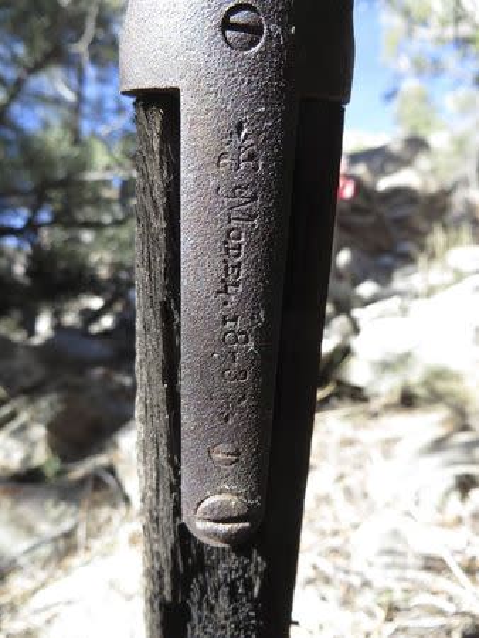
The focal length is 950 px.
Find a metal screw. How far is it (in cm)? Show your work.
Location: (226, 521)
Opposite edges: (193, 522), (260, 518)
Size in pixels = √((260 - 193)² + (522 - 518)²) = 67 px
Real size ≈ 1.1 cm
Distance from the camera = focal length · real size / size in pixels = 950 · 1.1 / 67 = 15.6 cm
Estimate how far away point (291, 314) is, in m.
0.161
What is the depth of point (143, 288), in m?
0.163
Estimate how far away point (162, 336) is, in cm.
16.4
